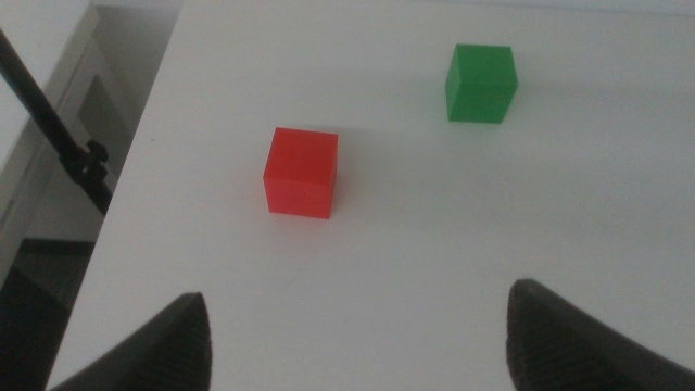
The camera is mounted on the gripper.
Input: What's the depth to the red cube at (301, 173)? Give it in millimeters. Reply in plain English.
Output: It's 369 millimeters away.
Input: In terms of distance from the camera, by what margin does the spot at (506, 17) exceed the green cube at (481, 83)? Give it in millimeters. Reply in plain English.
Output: Close to 140 millimeters.
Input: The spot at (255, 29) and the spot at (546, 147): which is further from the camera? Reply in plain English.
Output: Farther: the spot at (255, 29)
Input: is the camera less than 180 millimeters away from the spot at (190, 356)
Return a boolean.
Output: True
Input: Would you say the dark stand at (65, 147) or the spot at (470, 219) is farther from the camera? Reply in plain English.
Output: The dark stand at (65, 147), I'd say.
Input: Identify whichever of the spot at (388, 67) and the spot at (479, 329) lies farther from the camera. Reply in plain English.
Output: That would be the spot at (388, 67).
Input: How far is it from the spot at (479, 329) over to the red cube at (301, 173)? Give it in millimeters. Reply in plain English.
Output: Close to 174 millimeters.
